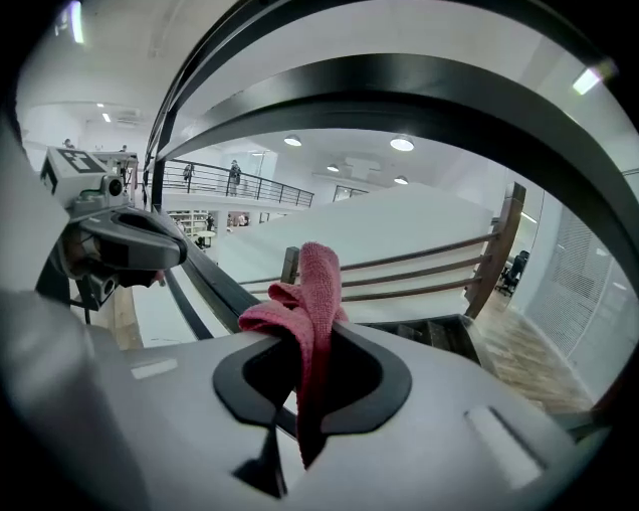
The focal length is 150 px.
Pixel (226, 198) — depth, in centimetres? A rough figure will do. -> 373 cm.
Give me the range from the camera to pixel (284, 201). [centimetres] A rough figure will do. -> 611 cm.
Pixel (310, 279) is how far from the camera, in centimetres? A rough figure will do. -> 10 cm.
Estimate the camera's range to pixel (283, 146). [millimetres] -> 4628 mm.
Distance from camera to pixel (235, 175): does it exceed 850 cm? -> No.
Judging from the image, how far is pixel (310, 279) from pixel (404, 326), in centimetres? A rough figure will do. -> 140 cm.
